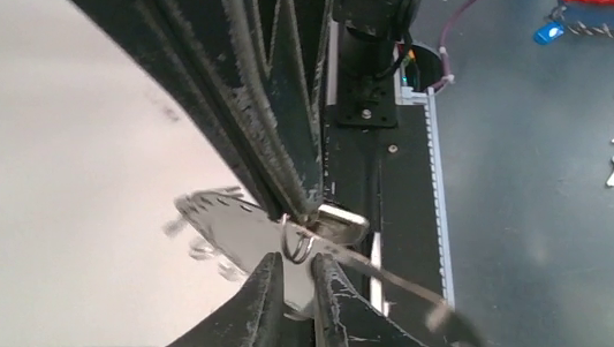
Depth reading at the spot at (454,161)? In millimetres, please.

555 millimeters

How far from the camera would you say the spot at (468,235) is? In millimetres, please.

503 millimeters

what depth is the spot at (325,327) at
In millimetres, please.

89 millimeters

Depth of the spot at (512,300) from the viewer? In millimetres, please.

465 millimeters

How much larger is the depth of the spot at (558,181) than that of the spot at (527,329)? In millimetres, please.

95 millimeters

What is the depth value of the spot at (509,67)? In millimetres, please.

642 millimeters

